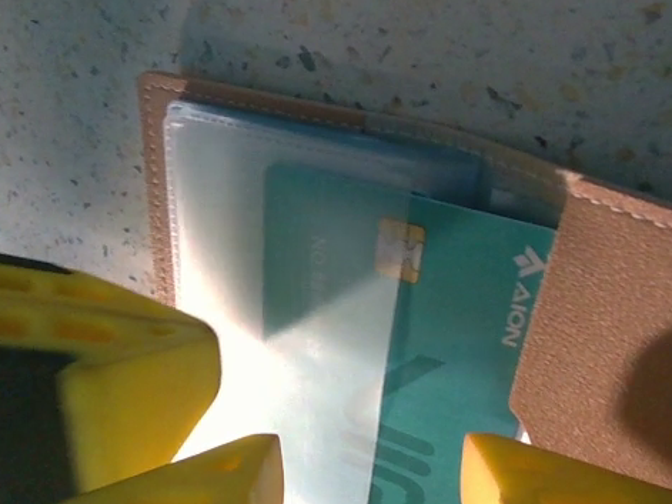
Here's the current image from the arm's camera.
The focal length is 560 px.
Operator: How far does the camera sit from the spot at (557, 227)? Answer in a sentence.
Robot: It's 85 millimetres away.
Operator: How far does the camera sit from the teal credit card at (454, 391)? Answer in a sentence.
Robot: It's 102 millimetres away.
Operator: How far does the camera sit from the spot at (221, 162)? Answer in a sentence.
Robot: It's 116 millimetres away.
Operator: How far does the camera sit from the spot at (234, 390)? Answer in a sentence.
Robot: It's 138 millimetres away.
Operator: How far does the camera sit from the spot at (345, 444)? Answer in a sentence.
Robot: It's 122 millimetres away.
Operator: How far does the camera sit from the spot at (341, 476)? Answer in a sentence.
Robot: It's 126 millimetres away.
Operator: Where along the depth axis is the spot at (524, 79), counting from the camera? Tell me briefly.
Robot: 90 millimetres.
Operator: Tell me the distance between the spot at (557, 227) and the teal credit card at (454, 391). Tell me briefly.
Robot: Best guess: 36 millimetres.
